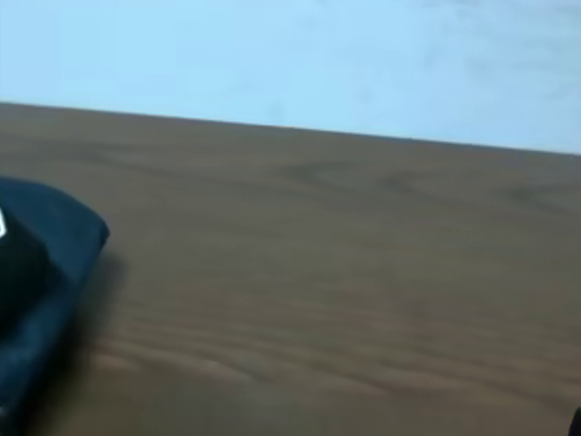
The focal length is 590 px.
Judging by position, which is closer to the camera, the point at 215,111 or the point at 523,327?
the point at 523,327

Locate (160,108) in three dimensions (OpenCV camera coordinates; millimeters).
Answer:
(-138, -117, 630)

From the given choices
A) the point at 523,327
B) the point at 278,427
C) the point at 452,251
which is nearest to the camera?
the point at 278,427

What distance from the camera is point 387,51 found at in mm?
572

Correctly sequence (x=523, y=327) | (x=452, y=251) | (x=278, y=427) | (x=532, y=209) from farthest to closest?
(x=532, y=209) > (x=452, y=251) > (x=523, y=327) > (x=278, y=427)

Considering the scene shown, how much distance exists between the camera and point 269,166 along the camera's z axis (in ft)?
1.80

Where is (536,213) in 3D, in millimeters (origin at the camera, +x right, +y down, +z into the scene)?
(209, -4, 499)

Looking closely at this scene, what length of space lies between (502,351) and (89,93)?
491 millimetres

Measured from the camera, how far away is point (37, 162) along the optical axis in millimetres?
528

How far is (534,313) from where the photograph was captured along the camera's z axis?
387mm

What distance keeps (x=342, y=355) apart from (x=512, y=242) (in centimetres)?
19.2

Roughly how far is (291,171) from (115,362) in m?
0.26

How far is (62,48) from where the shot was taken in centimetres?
61.1

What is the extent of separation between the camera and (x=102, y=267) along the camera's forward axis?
40.3 cm

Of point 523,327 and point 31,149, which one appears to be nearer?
point 523,327

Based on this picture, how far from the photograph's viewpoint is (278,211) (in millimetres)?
479

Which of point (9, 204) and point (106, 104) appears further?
point (106, 104)

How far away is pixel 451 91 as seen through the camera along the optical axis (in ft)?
1.92

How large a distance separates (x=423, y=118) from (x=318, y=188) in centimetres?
16.1

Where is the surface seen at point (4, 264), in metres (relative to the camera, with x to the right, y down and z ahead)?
(-0.116, 0.019, 0.240)

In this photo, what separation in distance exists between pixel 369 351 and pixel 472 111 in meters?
0.34

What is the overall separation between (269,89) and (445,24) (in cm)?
18.2

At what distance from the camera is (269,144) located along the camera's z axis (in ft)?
1.93
